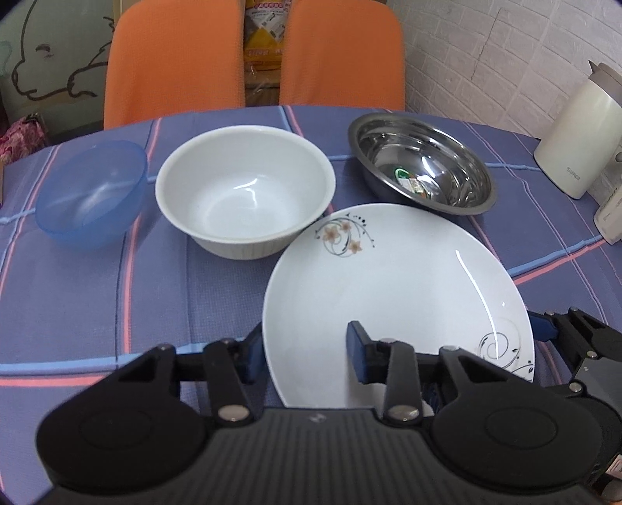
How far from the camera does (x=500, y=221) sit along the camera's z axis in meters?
0.265

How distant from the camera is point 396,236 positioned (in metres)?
0.192

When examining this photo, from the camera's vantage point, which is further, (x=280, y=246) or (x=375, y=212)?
(x=375, y=212)

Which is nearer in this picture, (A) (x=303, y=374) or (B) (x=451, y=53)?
(A) (x=303, y=374)

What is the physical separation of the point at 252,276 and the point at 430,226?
0.415 ft

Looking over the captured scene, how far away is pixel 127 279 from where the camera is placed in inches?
6.36

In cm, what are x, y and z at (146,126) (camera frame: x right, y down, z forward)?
(-19.8, -15.0, 25.9)

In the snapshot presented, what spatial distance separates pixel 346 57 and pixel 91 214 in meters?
0.721

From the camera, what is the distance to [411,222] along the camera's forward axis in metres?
0.194

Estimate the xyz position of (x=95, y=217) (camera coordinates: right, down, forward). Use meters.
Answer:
(-0.185, -0.034, 0.183)

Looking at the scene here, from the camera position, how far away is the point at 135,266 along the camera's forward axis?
0.168 metres

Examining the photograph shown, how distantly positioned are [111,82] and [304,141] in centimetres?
65.7

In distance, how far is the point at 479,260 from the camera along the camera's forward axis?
181 millimetres

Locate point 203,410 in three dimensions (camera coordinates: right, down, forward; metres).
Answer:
(-0.062, 0.080, 0.128)

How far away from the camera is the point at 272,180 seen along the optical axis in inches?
8.40

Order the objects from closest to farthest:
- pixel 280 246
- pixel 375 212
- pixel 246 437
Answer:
1. pixel 246 437
2. pixel 280 246
3. pixel 375 212

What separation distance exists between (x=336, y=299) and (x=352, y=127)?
15.1cm

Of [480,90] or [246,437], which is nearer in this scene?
[246,437]

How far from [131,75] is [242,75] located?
0.924 feet

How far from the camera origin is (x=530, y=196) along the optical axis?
12.38 inches

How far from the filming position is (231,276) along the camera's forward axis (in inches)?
7.03

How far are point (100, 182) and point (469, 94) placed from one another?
853 millimetres

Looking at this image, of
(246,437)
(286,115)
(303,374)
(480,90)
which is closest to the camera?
(246,437)
